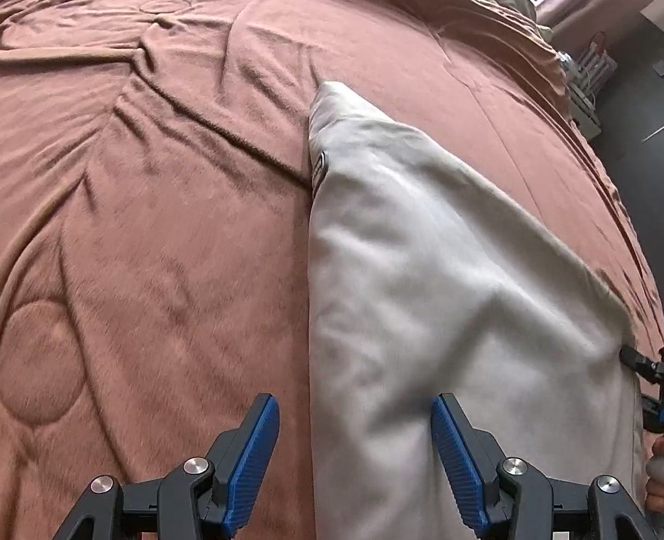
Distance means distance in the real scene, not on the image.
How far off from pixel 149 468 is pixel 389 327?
11.1cm

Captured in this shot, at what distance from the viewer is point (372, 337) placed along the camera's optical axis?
4.82 inches

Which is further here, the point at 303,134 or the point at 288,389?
the point at 303,134

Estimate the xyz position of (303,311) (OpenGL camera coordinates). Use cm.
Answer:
(-1.4, -2.0, -15.9)

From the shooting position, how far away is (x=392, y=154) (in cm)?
17.1

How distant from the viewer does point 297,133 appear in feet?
0.698

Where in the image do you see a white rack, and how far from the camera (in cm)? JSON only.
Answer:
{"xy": [588, 79], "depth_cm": 109.4}

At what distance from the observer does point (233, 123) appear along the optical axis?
0.643ft

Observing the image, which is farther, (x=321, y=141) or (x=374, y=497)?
(x=321, y=141)

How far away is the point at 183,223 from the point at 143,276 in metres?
0.034

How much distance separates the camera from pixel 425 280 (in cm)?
13.7

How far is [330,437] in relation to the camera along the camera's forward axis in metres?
0.109

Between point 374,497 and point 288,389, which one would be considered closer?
point 374,497

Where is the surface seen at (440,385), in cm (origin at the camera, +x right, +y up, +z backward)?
(4.2, -4.5, -12.2)

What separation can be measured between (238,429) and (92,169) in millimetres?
160

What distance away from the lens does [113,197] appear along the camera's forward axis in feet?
0.479

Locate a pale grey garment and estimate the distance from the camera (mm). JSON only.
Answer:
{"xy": [432, 282], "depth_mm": 137}

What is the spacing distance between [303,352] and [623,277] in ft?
1.696

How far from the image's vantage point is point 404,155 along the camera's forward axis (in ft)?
0.564

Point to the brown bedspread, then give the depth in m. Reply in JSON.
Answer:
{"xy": [119, 195], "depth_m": 0.148}
